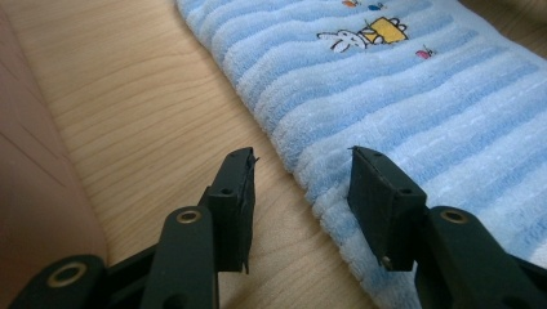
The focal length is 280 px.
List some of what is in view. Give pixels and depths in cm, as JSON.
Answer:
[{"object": "cartoon motif", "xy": [365, 34], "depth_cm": 16.6}]

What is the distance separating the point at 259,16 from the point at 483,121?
131 mm

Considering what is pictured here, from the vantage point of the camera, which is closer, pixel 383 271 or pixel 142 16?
pixel 383 271

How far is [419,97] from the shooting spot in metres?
0.143

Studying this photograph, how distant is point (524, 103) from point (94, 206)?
209mm

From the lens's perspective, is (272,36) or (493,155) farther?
(272,36)

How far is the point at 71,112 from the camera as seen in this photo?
0.485ft

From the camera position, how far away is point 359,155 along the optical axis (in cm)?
9.0

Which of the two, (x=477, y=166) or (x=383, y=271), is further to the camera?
(x=477, y=166)

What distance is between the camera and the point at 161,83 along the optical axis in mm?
159

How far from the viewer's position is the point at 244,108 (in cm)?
14.9

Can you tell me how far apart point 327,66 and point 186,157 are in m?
0.084

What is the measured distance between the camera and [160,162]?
5.19 inches

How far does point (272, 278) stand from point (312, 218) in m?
0.028

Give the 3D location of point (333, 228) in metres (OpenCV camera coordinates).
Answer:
(0.022, 0.027, 0.103)

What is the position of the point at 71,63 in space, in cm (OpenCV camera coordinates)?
(-12.2, -5.5, 16.8)

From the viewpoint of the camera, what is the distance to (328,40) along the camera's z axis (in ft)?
0.511

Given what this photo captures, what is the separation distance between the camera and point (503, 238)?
93 mm
